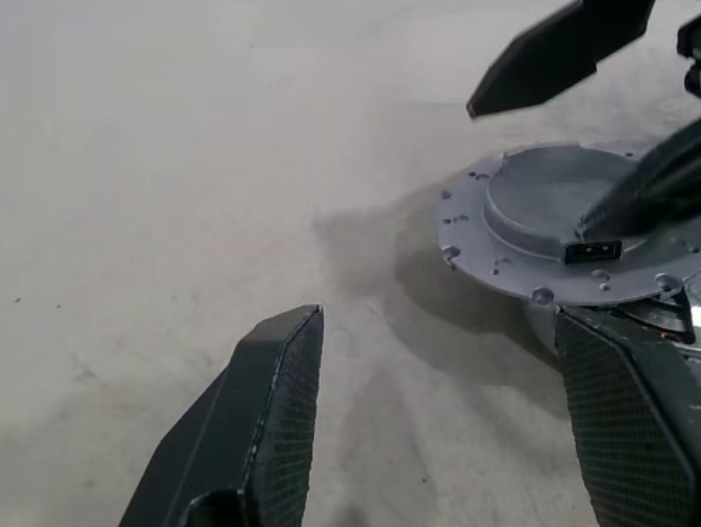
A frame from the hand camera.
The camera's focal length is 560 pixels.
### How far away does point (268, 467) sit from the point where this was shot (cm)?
6.6 cm.

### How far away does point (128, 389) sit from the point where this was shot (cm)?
17.4 cm.

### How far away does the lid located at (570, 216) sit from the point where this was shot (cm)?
15.9 cm.

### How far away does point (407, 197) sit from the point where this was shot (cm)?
23.2 cm.

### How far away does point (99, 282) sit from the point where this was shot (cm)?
21.1 cm.

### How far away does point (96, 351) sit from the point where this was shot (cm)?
18.6 cm.

